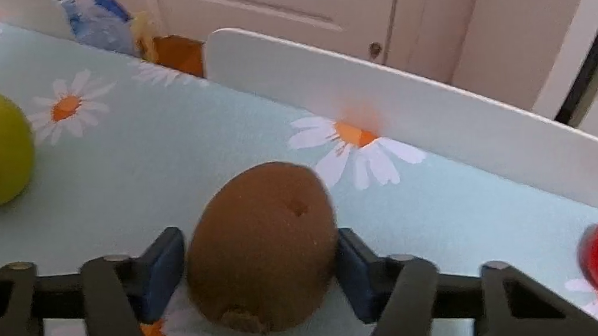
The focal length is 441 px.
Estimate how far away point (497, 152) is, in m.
0.173
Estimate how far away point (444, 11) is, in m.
1.006
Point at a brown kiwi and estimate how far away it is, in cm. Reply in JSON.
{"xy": [263, 246], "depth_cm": 12.5}
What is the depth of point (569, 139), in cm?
15.1
